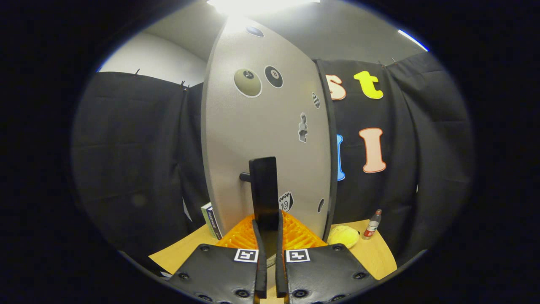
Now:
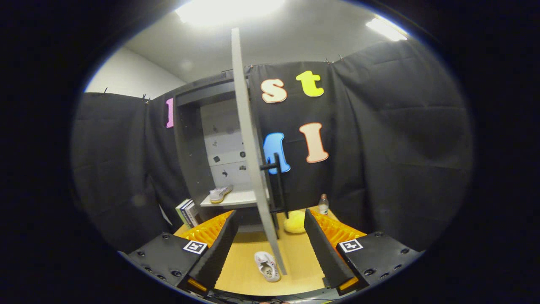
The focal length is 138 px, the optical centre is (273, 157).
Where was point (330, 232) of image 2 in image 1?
on the gripper
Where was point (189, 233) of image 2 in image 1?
on the gripper
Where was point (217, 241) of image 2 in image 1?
on the gripper
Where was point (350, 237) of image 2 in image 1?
on the gripper
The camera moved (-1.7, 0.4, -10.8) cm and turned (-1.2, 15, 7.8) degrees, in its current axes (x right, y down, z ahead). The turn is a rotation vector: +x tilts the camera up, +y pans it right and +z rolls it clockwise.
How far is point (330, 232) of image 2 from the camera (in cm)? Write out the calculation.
Match in image 1: it moves with the camera, so can't triangulate
Depth ≈ 9.0 cm
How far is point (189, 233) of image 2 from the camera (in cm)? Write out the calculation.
Match in image 1: it moves with the camera, so can't triangulate
Depth ≈ 8.0 cm
